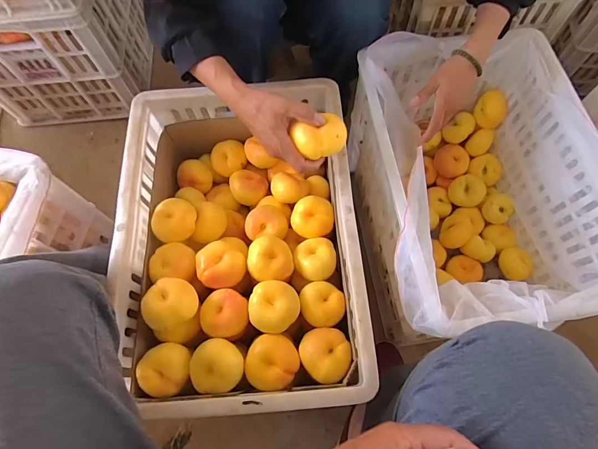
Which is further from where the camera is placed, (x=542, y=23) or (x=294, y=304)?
(x=542, y=23)

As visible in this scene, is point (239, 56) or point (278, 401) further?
point (239, 56)

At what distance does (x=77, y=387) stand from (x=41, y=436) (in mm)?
39

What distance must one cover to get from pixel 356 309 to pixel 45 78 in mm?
885

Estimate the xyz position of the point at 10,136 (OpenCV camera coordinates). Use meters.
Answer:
(-0.753, -0.230, 0.968)

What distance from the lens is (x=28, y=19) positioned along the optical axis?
72.0cm

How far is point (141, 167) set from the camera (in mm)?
595

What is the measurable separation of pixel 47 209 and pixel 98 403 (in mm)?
414

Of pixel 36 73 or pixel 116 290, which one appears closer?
pixel 116 290

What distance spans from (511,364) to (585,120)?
48.9 cm

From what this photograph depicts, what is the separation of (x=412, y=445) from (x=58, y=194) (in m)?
0.64

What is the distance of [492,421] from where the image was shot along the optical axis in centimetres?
28.0

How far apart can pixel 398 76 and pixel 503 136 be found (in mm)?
273

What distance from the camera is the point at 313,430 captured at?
685mm

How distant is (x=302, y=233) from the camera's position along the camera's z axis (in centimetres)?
60.7

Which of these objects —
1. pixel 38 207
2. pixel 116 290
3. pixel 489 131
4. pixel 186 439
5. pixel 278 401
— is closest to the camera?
pixel 278 401

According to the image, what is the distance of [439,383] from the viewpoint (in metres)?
0.33

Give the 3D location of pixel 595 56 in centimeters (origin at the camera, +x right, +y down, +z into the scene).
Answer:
(69.9, -39.6, 82.3)

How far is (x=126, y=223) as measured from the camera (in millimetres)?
536

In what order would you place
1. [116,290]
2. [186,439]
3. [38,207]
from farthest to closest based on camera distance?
[186,439], [38,207], [116,290]

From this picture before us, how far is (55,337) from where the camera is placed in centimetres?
31.2

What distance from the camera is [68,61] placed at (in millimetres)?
818

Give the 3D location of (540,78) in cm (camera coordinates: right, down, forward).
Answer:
(43.1, -26.0, 62.7)
